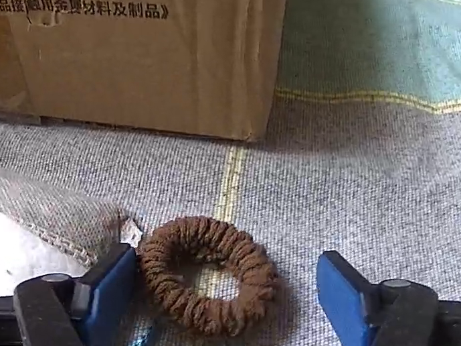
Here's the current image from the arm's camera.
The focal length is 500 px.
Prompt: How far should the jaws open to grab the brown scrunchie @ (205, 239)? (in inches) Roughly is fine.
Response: 2 inches.

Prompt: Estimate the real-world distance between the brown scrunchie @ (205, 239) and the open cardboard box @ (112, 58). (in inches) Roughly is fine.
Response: 3 inches.

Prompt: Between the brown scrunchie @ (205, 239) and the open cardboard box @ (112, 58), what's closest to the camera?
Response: The brown scrunchie.

